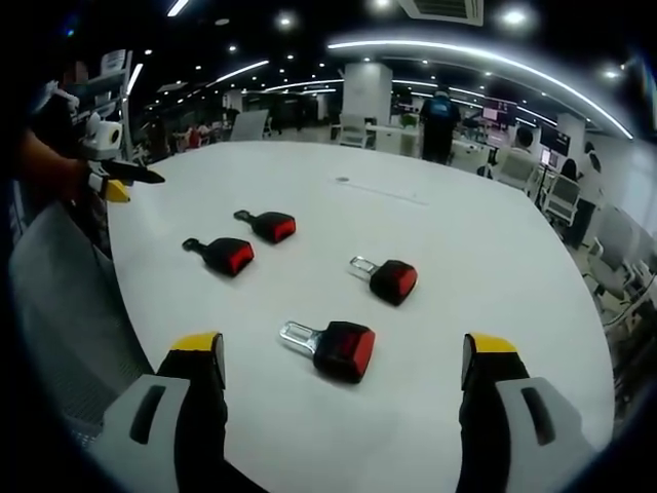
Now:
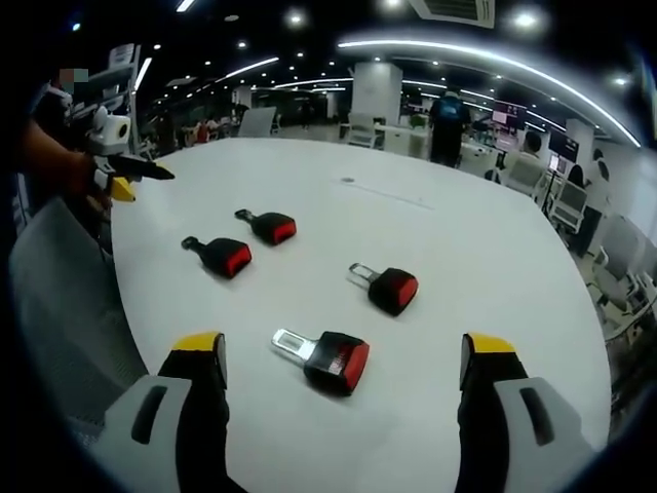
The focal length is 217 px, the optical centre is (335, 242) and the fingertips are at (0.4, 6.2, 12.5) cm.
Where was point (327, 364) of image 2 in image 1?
[336, 353]
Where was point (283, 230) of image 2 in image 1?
[284, 228]
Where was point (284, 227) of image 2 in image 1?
[284, 225]
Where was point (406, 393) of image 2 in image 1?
[412, 379]
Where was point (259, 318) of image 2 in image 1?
[264, 314]
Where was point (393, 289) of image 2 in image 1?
[393, 280]
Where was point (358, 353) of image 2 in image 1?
[365, 341]
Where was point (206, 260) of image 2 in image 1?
[209, 260]
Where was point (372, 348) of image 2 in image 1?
[377, 336]
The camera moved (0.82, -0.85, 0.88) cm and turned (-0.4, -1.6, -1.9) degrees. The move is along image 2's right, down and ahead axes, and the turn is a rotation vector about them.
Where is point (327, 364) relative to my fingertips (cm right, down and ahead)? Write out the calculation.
In image 1: (336, 353)
Lens distortion: too large to triangulate
Depth by eye ≈ 15.5 cm
Right of the camera ≈ -0.7 cm
Down from the camera ≈ 9.8 cm
From the fingertips = (right, down, depth) - fingertips = (-0.7, 9.8, 15.5) - (0.4, 6.2, 12.5) = (-1.1, 3.6, 3.0) cm
Between the fingers? no
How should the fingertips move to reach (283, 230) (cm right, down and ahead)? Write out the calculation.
In image 1: (284, 228)
Lens distortion: small
With the camera's turn undone = (284, 228) rotated by (0.4, 1.6, 1.9) degrees = (291, 225)
Disparity in x = 291 - 283 = 8 px, too small to triangulate
Depth by eye ≈ 33.5 cm
Right of the camera ≈ -8.2 cm
Down from the camera ≈ -1.9 cm
From the fingertips = (right, down, depth) - fingertips = (-8.2, -1.9, 33.5) - (0.4, 6.2, 12.5) = (-8.6, -8.1, 21.0) cm
Between the fingers? no
